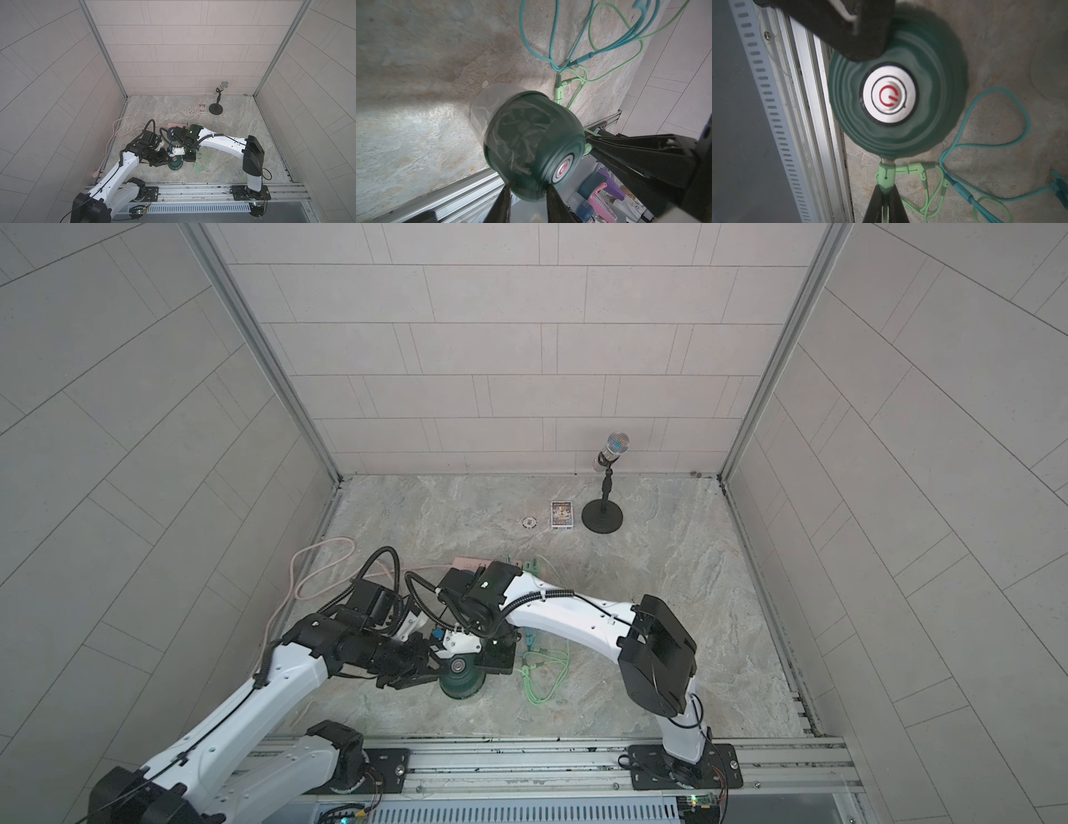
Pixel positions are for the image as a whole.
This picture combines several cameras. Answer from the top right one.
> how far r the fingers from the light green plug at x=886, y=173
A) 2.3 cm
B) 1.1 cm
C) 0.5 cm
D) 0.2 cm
A)
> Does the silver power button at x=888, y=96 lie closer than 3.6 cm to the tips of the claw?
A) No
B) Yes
A)
